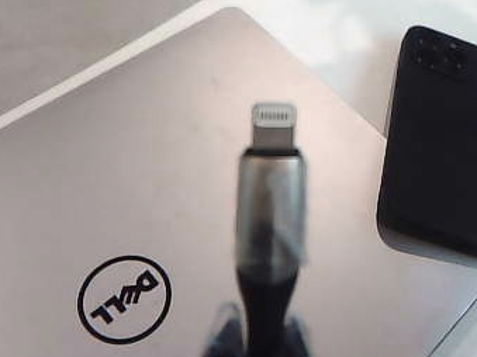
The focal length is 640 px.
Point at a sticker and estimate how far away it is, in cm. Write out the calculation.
Position in the image: (127, 293)
Edge pixels: (78, 300), (170, 300)
Size in pixels = 170 − 78 = 92 px
Actual size ≈ 4.0 cm
Depth = focal length × actual size ÷ size in pixels = 640 × 4.0 ÷ 92 = 27.8 cm
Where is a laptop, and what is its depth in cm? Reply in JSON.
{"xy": [48, 271], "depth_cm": 29.0}
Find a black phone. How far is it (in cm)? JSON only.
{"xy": [452, 191], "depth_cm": 34.4}
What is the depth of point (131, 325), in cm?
28.2
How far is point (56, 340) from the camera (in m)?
0.273
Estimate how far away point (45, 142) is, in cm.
32.7
